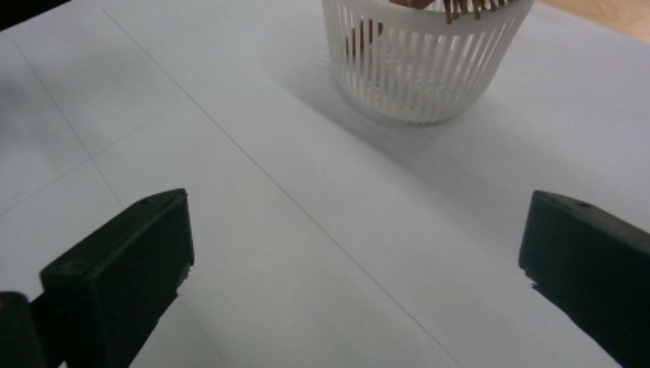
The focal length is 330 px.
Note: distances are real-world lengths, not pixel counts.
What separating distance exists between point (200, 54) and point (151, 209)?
11.41 inches

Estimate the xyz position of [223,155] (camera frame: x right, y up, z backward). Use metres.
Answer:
(-0.078, 0.022, -0.256)

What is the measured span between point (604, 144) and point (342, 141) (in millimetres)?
182

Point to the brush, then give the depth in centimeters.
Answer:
(368, 31), 19.9 centimeters

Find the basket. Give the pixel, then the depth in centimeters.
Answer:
(425,65), 19.9 centimeters

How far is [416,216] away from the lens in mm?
215

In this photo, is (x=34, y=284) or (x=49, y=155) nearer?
(x=34, y=284)

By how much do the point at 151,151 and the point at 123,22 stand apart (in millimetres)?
195

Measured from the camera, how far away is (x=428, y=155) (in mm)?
238

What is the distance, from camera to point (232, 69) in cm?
30.6

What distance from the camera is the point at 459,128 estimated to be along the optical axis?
247mm

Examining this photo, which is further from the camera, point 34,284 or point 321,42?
point 321,42

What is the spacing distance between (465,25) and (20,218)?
32.1 centimetres

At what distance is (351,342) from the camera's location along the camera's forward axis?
18.1cm

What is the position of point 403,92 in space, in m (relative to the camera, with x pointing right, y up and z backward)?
(0.053, 0.061, -0.223)

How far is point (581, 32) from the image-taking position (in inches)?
11.33

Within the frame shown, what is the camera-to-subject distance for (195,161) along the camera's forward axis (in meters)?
0.26

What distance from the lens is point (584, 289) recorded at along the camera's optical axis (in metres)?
0.07

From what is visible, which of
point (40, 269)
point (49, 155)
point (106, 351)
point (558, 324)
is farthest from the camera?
point (49, 155)
